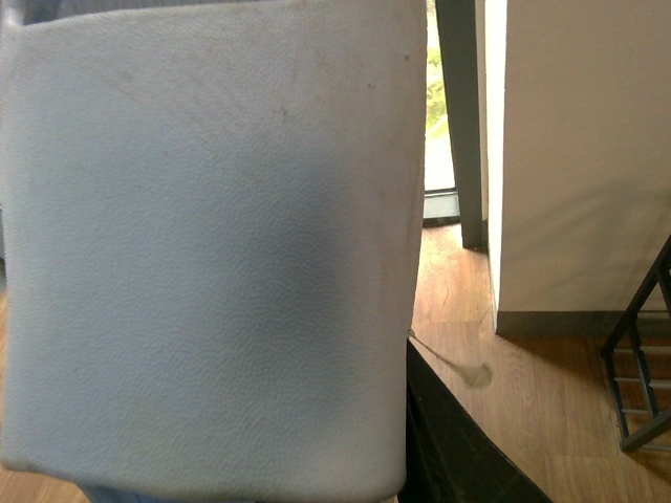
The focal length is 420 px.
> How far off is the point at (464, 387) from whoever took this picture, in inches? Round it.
That's 29 in.
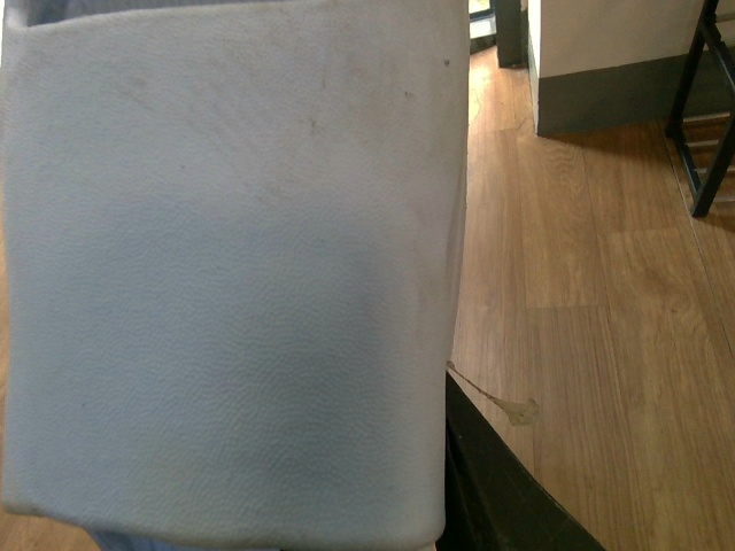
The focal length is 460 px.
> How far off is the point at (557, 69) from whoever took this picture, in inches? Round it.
That's 26 in.
